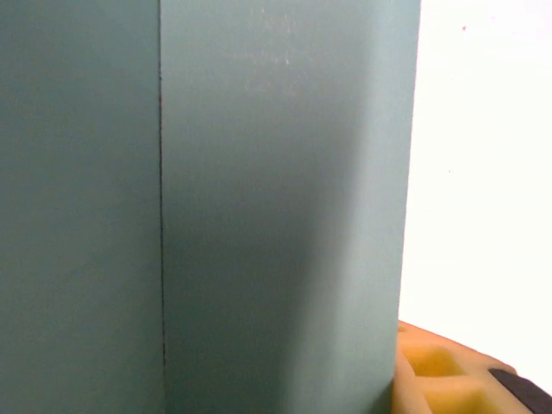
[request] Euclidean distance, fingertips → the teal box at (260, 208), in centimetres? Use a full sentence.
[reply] From the end effector fingertips to the teal box at (260, 208) it is 5.1 centimetres.
